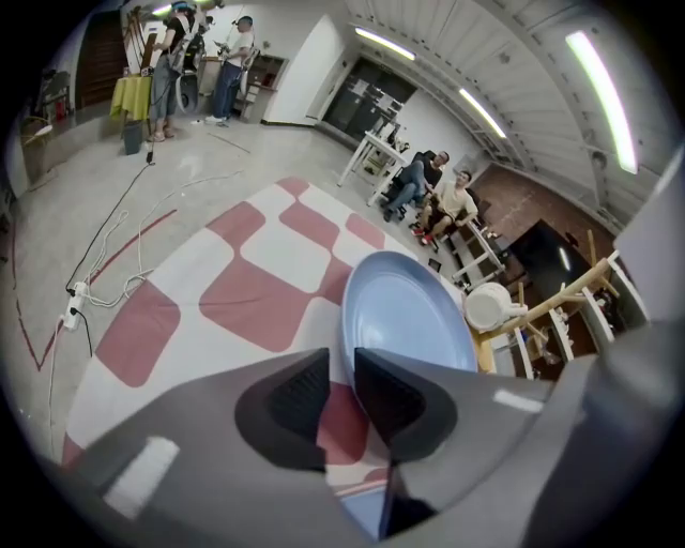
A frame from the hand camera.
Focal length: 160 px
Tell me: the surface at column 475, row 181 or the surface at column 276, row 245, which is nearer the camera?
1) the surface at column 276, row 245
2) the surface at column 475, row 181
=> 1
From where this photo was taken, how far away is the surface at column 478, row 278?
1) 8.82 m
2) 2.53 m
3) 1.36 m
4) 4.73 m
=> 2
what is distance of the surface at column 353, row 141 to the camera
1) 5.58 m
2) 7.82 m
3) 3.98 m
4) 10.95 m
=> 3
the surface at column 319, row 329 vs the surface at column 488, row 229, which is further away
1) the surface at column 319, row 329
2) the surface at column 488, row 229
=> 2
Quick one: depth of the surface at column 429, row 149?
1) 2.58 m
2) 5.09 m
3) 3.62 m
4) 7.14 m
=> 3
